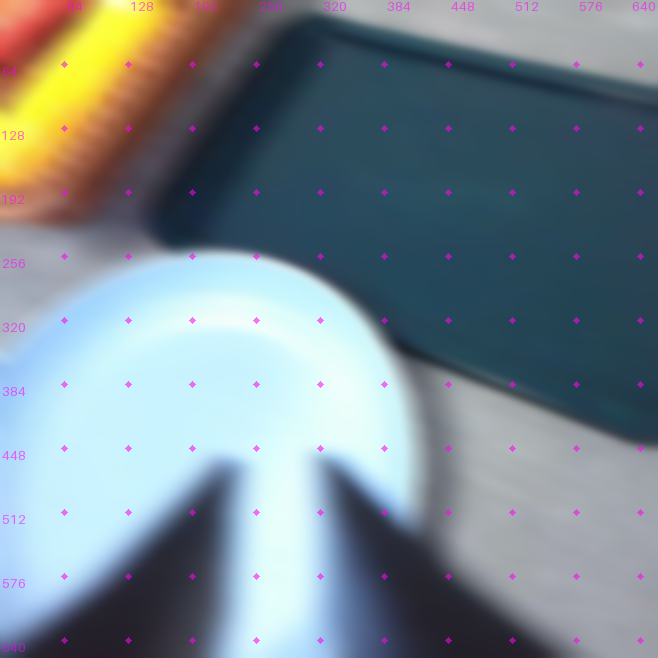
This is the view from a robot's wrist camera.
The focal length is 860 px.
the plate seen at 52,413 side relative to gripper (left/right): left
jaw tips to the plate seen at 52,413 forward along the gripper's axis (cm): 24
